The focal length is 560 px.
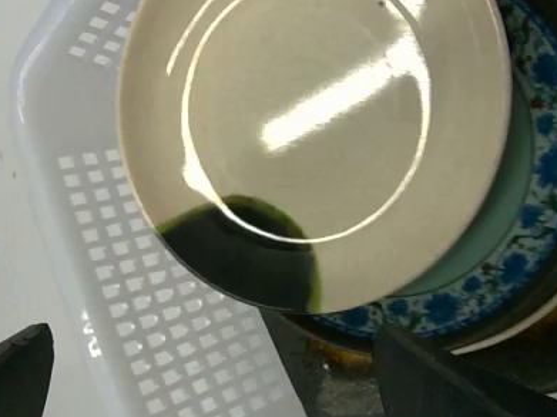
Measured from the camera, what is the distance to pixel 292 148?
22.0 cm

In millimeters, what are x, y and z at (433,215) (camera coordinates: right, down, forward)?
(50, 3, 190)

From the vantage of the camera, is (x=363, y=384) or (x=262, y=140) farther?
(x=363, y=384)

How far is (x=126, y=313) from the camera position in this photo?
277mm

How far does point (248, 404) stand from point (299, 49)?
0.18 metres

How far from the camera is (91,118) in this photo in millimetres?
300

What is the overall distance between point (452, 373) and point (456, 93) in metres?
0.11

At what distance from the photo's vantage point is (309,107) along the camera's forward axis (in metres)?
0.21

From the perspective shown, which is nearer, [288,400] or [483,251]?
[483,251]

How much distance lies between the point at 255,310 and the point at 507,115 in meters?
0.19

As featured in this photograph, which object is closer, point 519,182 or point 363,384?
point 519,182

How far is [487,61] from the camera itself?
0.18 metres

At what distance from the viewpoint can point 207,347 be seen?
29.4 centimetres

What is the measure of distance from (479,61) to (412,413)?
4.37 inches

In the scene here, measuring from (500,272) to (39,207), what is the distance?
0.714 feet

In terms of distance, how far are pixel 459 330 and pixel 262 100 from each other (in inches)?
4.47

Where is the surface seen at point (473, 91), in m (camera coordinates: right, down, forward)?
(0.059, -0.036, 0.182)

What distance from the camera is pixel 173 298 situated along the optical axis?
29.6 cm

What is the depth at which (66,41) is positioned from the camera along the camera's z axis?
10.52 inches

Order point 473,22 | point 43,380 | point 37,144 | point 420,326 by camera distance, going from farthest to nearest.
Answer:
point 37,144 → point 420,326 → point 473,22 → point 43,380

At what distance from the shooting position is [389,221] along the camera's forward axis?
0.20m

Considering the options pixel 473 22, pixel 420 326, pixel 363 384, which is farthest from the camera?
pixel 363 384

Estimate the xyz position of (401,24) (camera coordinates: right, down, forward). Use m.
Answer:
(0.040, -0.060, 0.195)
